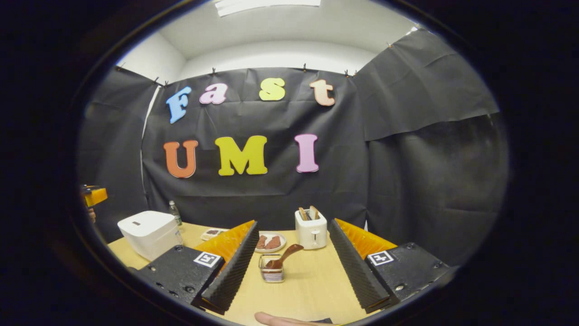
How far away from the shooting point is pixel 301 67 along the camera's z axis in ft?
3.68

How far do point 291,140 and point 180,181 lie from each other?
90.2cm

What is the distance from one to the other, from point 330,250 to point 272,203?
58.3 centimetres

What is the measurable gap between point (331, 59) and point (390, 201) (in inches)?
66.10

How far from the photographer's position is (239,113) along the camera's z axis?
969mm

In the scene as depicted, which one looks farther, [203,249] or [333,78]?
[333,78]

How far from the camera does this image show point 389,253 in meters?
0.06

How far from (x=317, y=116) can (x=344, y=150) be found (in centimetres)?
35.3

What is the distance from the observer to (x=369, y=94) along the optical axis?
0.88 metres

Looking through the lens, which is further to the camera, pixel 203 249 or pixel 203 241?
pixel 203 241

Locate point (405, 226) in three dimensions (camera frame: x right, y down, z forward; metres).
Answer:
(0.660, 0.397, 0.555)

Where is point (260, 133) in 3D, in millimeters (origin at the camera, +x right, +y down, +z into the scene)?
(-212, -258, 998)

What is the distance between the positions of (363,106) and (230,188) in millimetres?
1251

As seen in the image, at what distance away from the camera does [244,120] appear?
97.7 centimetres

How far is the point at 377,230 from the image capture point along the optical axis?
0.78 meters

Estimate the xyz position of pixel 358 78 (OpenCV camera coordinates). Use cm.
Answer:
(60.7, -89.3, 97.4)

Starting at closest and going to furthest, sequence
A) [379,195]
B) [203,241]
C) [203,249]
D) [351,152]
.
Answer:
1. [203,249]
2. [203,241]
3. [379,195]
4. [351,152]

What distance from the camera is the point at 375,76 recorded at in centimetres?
75.6

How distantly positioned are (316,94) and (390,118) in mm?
609

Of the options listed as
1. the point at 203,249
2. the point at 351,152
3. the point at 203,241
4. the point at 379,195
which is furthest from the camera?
the point at 351,152

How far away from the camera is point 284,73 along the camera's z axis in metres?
1.02

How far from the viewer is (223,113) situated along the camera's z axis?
93.8 cm
